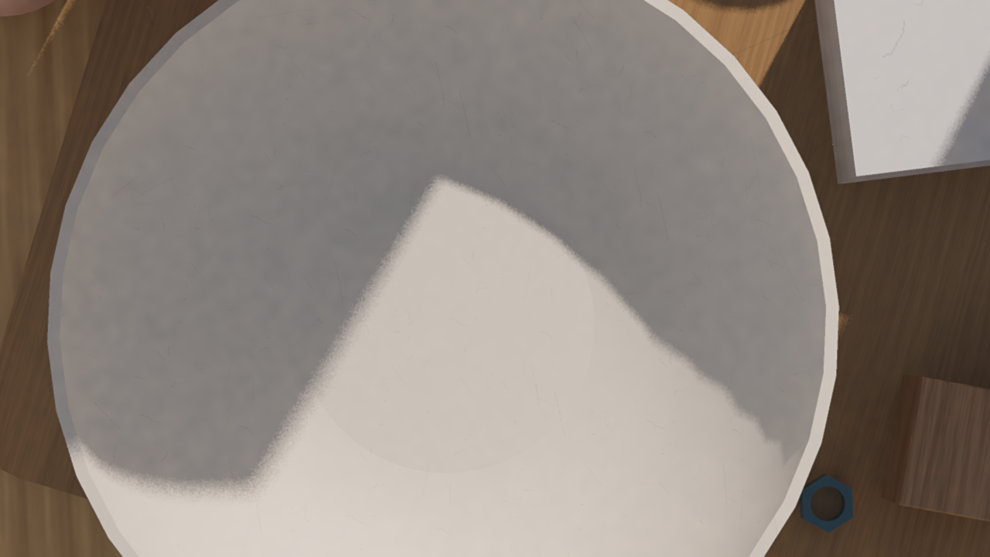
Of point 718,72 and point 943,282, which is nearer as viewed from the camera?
point 718,72

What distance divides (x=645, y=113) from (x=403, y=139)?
0.208 feet

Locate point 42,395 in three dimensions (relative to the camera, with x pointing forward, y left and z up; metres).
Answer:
(0.711, 0.117, -0.030)

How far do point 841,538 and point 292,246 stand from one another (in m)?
0.160

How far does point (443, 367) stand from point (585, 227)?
5.1cm

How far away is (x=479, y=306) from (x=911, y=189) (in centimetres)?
11.6

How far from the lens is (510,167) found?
70.7 cm

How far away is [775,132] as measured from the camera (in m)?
0.657

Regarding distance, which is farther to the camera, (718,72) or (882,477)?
(882,477)

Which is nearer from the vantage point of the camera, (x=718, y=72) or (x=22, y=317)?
(x=718, y=72)

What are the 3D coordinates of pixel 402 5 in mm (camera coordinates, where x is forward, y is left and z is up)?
(685, 23, 68)

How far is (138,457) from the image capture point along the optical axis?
0.680 meters

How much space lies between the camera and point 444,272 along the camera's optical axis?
2.321ft

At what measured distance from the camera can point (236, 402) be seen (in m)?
0.702

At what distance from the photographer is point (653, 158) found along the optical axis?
0.697 metres

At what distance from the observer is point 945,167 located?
0.690 meters

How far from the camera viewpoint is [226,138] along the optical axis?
0.693 metres
